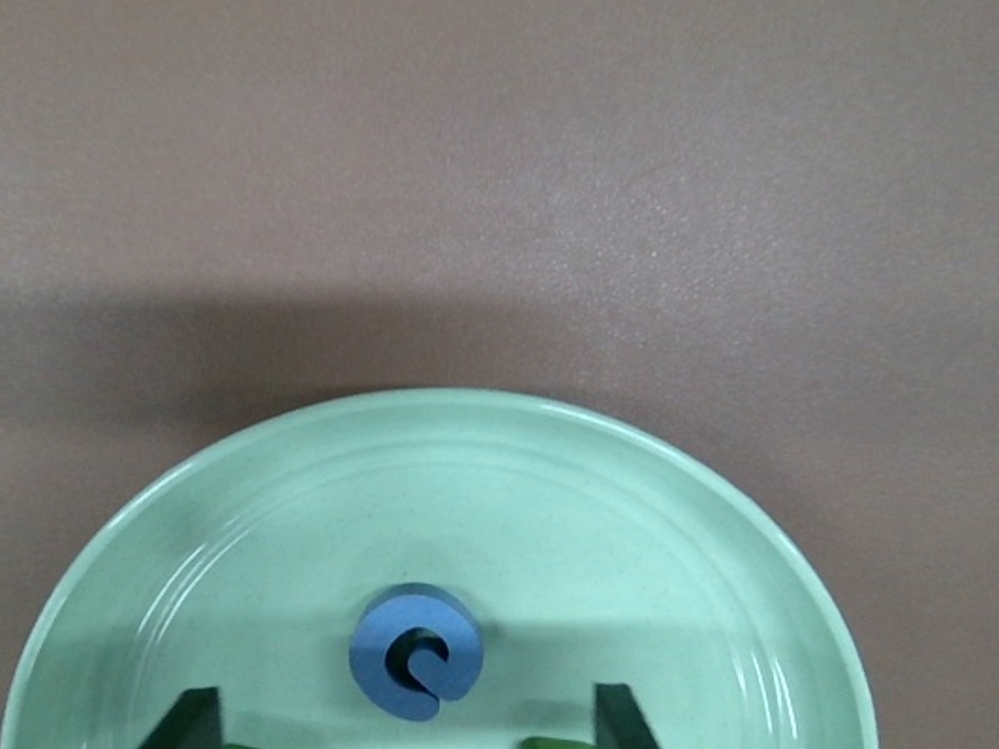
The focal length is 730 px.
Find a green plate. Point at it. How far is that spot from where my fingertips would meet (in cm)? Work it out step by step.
Where the fingertips would meet: pixel (407, 706), depth ≈ 16.4 cm
Green plate: pixel (607, 562), depth ≈ 17.3 cm
Forward = object depth − fingertip depth = 17.3 − 16.4 = 0.9 cm
Right of the fingertips ≈ 4.7 cm
Down from the fingertips ≈ -3.1 cm
Distance = √(forward² + right² + down²) = √(0.9² + 4.7² + (-3.1)²) = 5.7 cm
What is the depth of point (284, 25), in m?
0.16
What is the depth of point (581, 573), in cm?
17.4
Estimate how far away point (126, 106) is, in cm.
15.9
